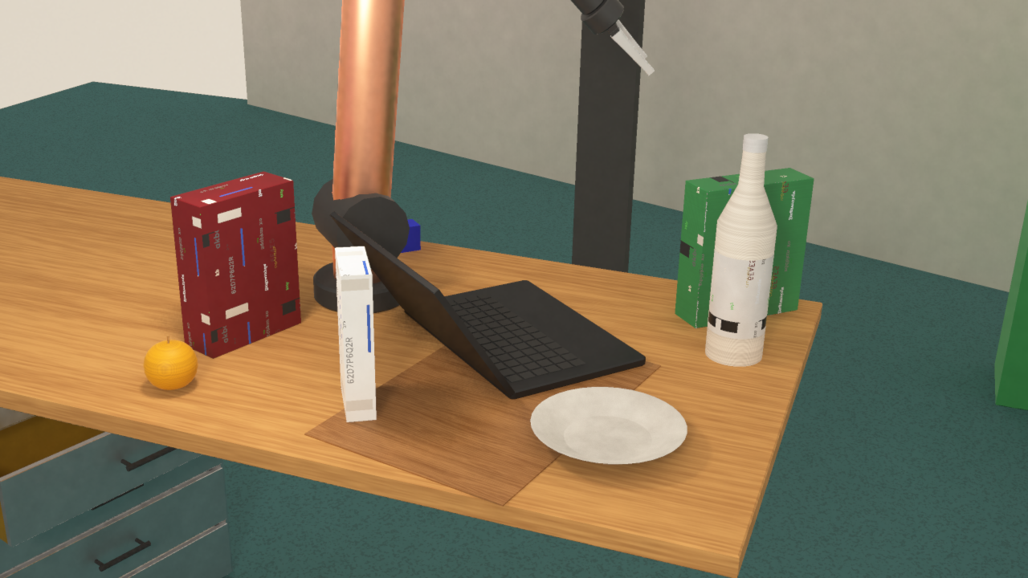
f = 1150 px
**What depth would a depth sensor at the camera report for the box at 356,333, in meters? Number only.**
1.31

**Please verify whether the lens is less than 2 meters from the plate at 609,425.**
yes

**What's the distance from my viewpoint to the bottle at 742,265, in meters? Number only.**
1.46

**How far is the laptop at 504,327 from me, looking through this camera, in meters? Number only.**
1.58

